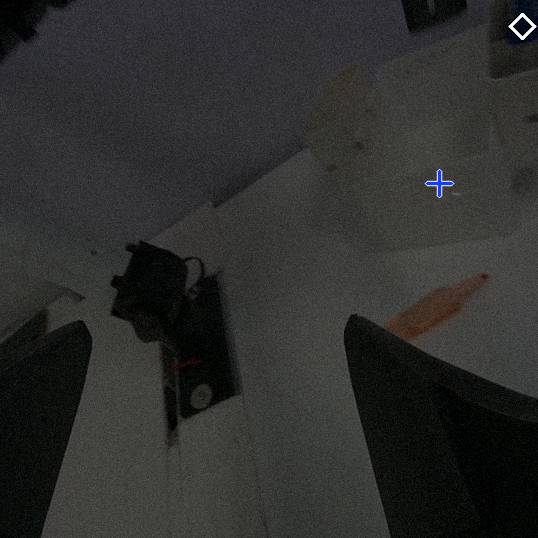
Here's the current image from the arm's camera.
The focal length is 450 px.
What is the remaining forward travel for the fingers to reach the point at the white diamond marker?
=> 11 inches.
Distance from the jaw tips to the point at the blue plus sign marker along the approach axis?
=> Estimated 9 inches.
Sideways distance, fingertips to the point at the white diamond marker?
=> That's 9 inches right.
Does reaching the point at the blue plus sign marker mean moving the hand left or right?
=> That's right.
